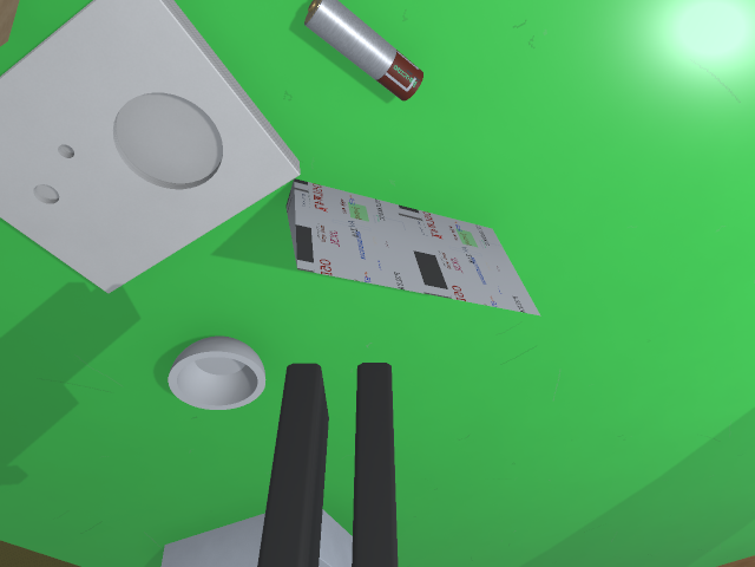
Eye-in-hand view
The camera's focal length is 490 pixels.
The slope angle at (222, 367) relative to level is 0°.
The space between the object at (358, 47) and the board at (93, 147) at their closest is 37 mm.
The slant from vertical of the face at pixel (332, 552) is 0°.
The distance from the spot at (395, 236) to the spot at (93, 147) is 132 mm.
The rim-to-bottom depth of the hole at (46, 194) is 4 mm.
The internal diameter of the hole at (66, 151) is 6 mm.
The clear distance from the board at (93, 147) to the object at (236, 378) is 53 mm.
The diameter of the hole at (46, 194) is 10 mm.
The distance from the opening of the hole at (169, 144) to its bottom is 5 mm.
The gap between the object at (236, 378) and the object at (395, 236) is 92 mm.
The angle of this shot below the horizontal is 48°.
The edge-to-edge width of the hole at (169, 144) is 42 mm.
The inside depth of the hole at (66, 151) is 5 mm.
